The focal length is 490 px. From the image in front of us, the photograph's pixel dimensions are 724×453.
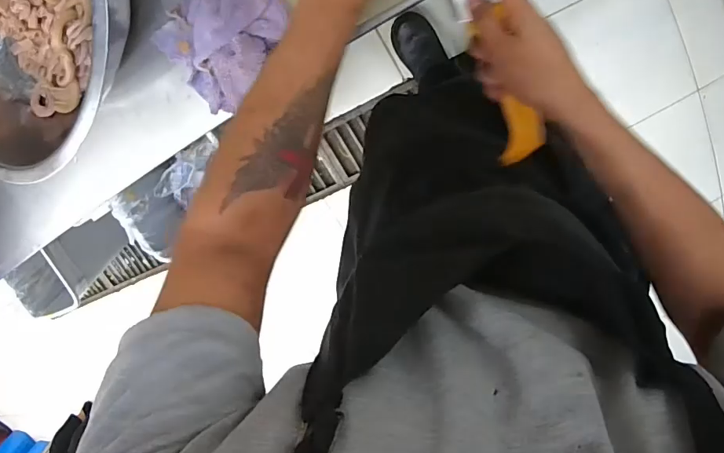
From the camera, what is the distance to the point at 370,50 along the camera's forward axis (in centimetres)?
132.5

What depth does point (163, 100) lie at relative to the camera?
1.676ft

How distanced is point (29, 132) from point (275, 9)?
395mm

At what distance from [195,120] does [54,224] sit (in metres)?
0.350

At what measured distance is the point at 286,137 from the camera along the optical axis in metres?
0.359

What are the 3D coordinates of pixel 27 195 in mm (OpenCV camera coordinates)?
(-528, -31, 634)

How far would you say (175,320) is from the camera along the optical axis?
0.277 metres

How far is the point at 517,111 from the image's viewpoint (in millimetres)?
401

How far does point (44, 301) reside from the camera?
1.377 metres

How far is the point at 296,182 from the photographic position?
37.1 cm

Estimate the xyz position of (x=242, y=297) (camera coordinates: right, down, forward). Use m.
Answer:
(-0.082, 0.050, 0.327)

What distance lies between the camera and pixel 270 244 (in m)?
0.377

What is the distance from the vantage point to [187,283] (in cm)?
31.6

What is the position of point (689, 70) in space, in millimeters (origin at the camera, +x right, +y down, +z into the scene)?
(1017, -434, 1176)

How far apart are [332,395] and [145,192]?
943mm
